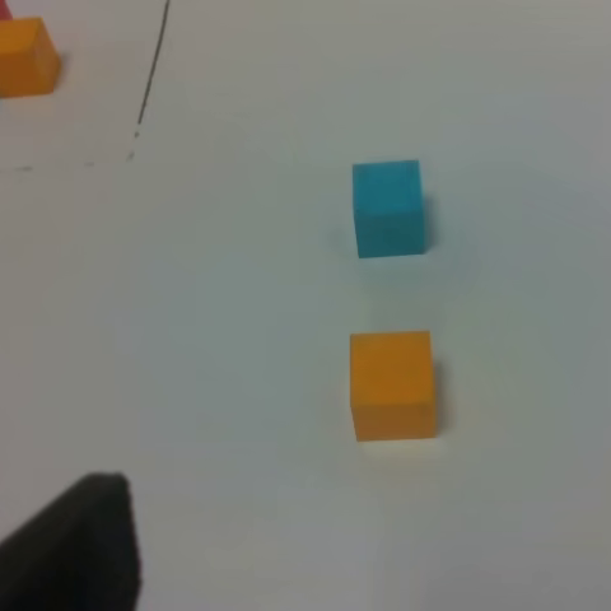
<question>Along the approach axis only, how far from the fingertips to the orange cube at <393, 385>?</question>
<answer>Close to 22.4 cm.</answer>
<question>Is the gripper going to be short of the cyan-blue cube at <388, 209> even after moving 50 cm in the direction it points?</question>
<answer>No</answer>
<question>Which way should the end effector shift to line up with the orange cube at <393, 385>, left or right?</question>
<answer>right</answer>
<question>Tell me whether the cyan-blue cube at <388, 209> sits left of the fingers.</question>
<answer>No</answer>
